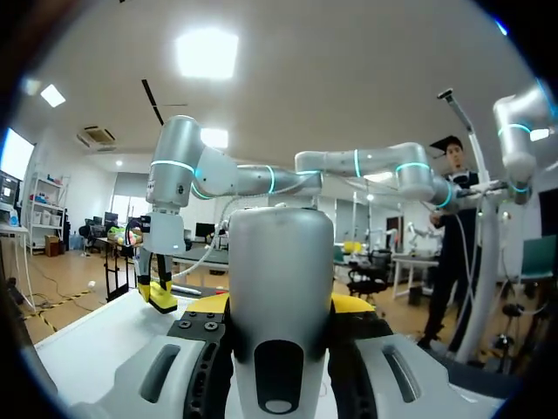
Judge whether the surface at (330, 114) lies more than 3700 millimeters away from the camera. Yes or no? No.
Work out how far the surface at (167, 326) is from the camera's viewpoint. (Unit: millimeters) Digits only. 274
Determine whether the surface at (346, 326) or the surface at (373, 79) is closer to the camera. surface at (346, 326)
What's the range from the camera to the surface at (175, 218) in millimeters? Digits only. 317
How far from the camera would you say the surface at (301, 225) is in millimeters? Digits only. 74
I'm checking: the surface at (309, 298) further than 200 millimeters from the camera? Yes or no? No.
